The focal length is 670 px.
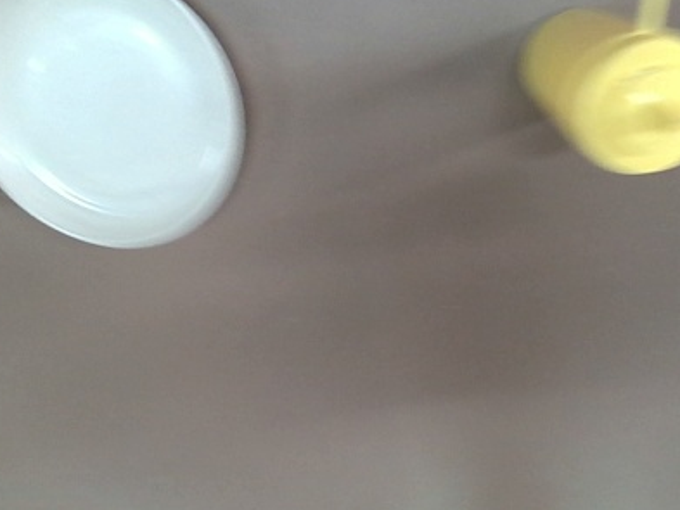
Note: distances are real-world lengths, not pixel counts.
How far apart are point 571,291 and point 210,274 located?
288 millimetres

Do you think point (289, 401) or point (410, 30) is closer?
point (410, 30)

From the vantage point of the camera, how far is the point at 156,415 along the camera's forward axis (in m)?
0.61

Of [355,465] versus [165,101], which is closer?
[165,101]

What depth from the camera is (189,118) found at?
488 mm

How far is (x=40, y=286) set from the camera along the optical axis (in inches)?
22.18

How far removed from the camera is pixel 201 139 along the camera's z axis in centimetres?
49.3

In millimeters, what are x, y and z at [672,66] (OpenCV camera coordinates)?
(145, -82, 296)

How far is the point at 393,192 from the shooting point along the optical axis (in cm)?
50.4

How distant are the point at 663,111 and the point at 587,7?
17.4 cm

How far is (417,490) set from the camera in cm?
62.0

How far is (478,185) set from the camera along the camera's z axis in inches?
19.53

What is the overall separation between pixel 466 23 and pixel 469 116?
0.06 m

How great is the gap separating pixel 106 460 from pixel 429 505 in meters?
0.32

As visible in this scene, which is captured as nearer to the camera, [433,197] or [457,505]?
[433,197]

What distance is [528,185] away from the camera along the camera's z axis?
1.618ft

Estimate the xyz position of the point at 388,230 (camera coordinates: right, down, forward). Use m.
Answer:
(0.037, -0.018, 0.517)

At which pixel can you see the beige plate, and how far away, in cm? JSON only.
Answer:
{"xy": [99, 102], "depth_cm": 49.0}
